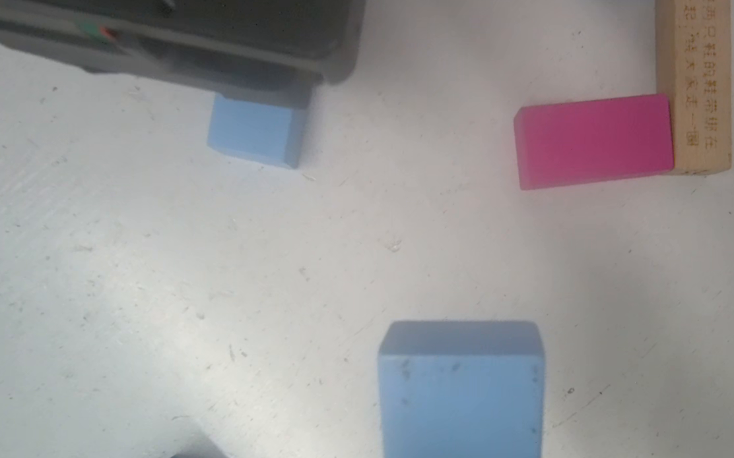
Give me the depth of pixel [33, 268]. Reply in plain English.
Pixel [33, 268] has a depth from the camera of 7.1 in.
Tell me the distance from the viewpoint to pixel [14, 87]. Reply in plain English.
From where the picture was taken, pixel [14, 87] is about 7.2 in away.
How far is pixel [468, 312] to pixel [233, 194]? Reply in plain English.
The direct distance between pixel [468, 312] and pixel [233, 194] works out to 4.0 in.
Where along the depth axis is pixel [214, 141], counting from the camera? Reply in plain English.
Pixel [214, 141] has a depth from the camera of 6.7 in.
